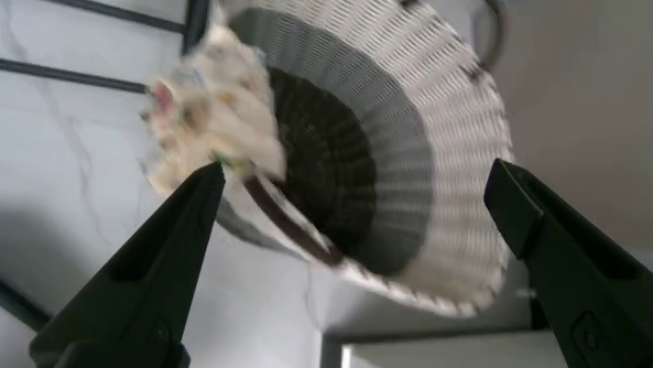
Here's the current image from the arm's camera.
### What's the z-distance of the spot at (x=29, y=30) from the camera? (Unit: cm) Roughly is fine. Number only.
61

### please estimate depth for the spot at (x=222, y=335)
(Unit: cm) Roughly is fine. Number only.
72

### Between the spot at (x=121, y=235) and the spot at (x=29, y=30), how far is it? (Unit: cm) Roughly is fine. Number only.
39

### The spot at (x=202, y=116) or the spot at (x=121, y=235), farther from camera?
spot at (x=121, y=235)

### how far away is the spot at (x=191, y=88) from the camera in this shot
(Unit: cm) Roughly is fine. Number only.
24

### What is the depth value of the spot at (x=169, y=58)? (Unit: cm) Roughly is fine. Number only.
72

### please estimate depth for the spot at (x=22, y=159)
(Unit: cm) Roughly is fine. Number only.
60

